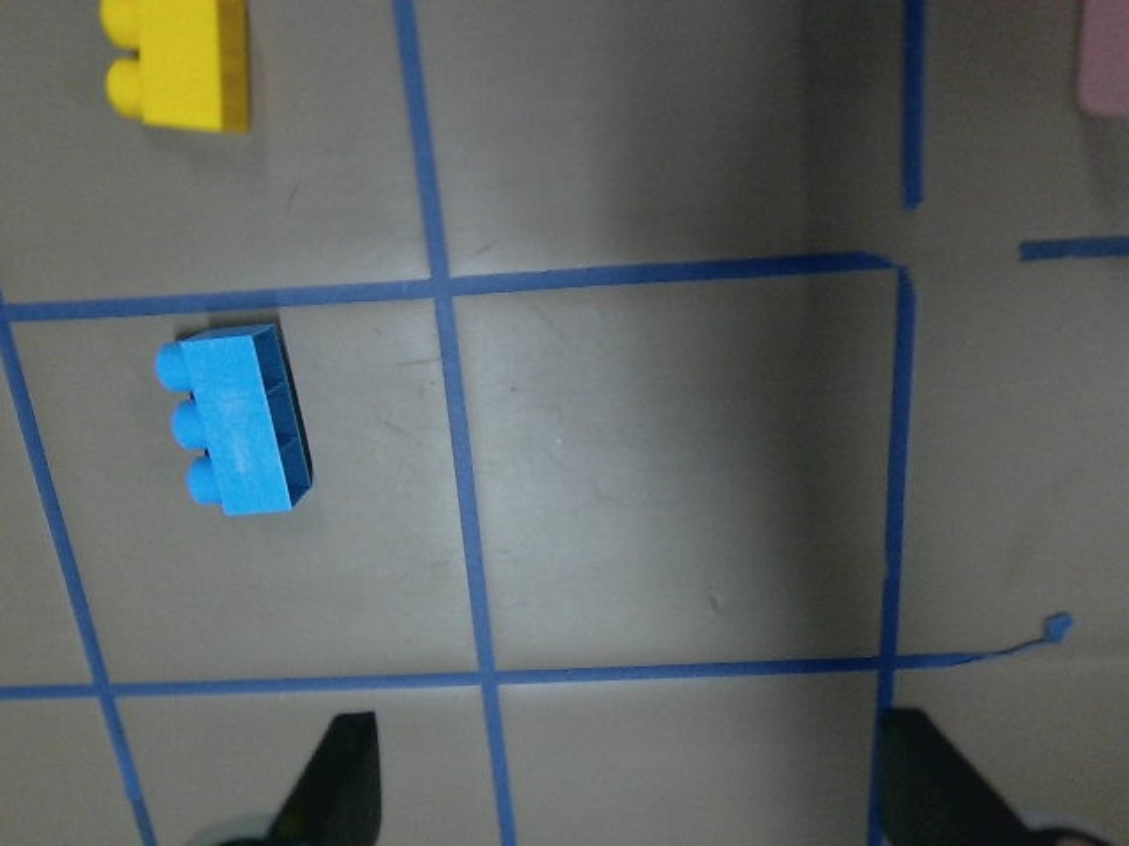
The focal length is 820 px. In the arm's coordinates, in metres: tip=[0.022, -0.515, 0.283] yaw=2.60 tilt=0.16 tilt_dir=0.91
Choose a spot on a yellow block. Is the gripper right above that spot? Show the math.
Yellow block: pixel (186, 78)
Where the gripper would land: (605, 388)
Gap right in the image ≈ -0.191 m
Gap up in the image ≈ 0.156 m
Image right, in the arm's axes = (cos(yaw), sin(yaw)) = (cos(2.60), sin(2.60)) = (-0.857, 0.516)
Image up, in the arm's axes = (-sin(yaw), cos(yaw)) = (-0.516, -0.857)
Move = gap right × image right + gap up × image up = -0.191 × (-0.857, 0.516) + 0.156 × (-0.516, -0.857) = (0.083, -0.232) m
New position = tip + move = (0.022, -0.515) + (0.083, -0.232) = (0.105, -0.747) m
Length of the move = √(0.083² + (-0.232)²) = 0.246 m
Lined up (within 0.02 m)? 0.246 ≥ 0.02, so no
